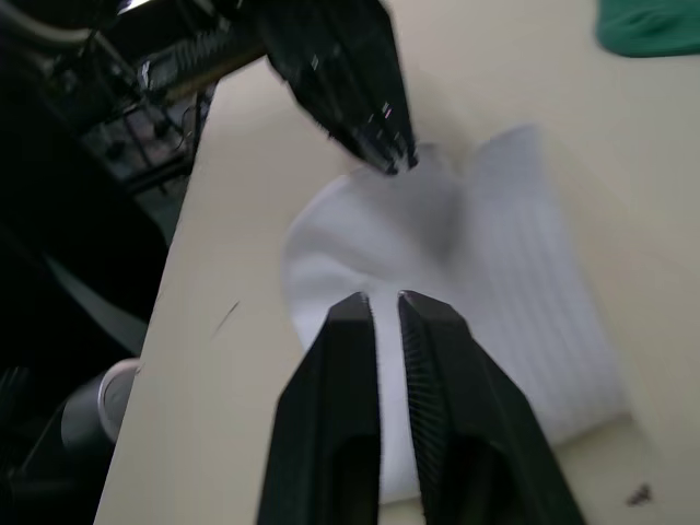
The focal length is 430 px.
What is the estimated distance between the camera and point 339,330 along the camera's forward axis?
7.5 cm

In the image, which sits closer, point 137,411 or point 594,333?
point 594,333

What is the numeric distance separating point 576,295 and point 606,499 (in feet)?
0.186

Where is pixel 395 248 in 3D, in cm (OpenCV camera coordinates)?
(1.9, -0.4, 17.1)

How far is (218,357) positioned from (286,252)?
5.6 centimetres

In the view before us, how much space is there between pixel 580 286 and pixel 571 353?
2.4 centimetres

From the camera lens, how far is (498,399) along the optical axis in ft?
0.209

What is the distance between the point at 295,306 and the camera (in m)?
0.178

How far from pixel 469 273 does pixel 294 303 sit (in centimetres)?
7.2

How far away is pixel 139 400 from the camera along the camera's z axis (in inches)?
6.90

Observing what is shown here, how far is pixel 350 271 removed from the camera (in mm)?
173

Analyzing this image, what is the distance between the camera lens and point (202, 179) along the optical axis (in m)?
0.277

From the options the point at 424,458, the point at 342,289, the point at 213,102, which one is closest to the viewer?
the point at 424,458

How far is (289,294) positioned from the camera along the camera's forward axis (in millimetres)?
184

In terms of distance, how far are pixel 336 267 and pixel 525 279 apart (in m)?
0.074

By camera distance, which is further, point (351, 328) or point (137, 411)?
point (137, 411)

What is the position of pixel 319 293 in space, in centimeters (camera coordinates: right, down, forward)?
(-1.2, 1.4, 17.6)

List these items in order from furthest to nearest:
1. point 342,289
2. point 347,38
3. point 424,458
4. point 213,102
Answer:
1. point 213,102
2. point 342,289
3. point 347,38
4. point 424,458

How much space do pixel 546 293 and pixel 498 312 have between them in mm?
16

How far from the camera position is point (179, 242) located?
0.240m

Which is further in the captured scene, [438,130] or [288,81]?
[438,130]

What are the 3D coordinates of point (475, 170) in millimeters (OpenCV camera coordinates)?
(56, -39, 188)

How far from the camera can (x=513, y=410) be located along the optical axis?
0.207 feet
